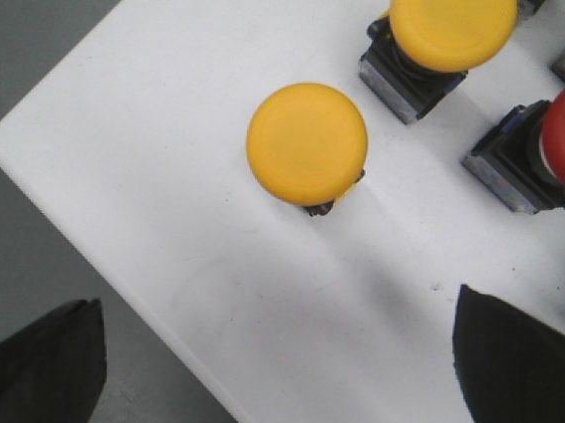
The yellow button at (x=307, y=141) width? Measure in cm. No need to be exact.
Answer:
around 4 cm
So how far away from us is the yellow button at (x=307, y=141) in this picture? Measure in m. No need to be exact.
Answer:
around 0.15 m
